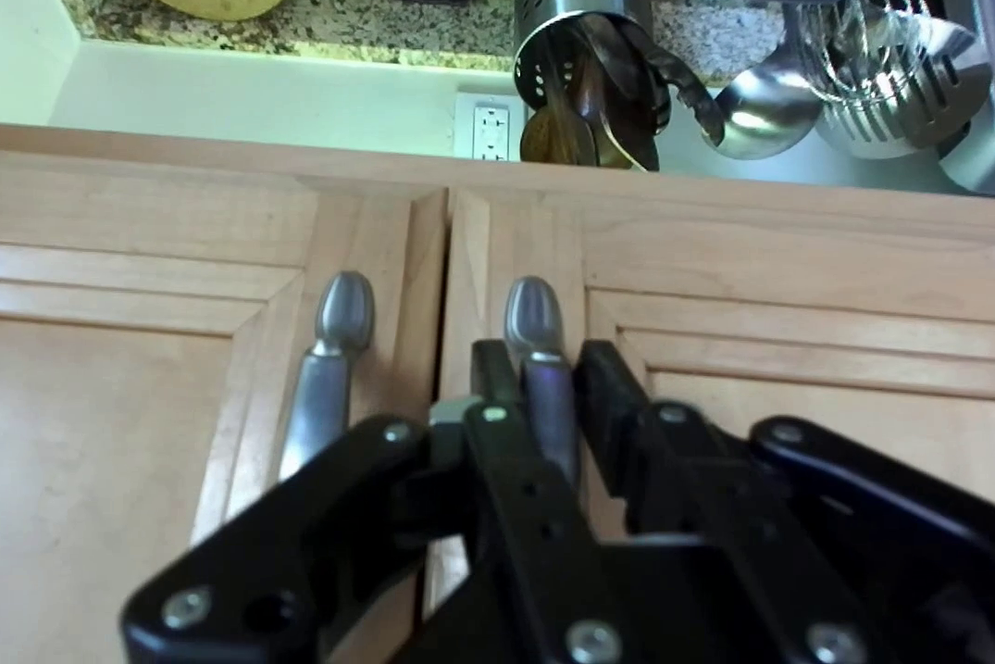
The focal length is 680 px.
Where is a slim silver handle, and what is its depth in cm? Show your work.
Position in the image: (317, 421)
Edge pixels: (299, 371), (350, 385)
Span in the image = √((350 − 299)² + (385 − 371)²) = 53 px
Actual span ≈ 1.2 cm
Distance = focal length × actual span / span in the image = 680 × 1.2 / 53 = 15.4 cm
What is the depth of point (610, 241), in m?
0.201
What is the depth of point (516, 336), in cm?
17.9
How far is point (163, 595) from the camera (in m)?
0.083
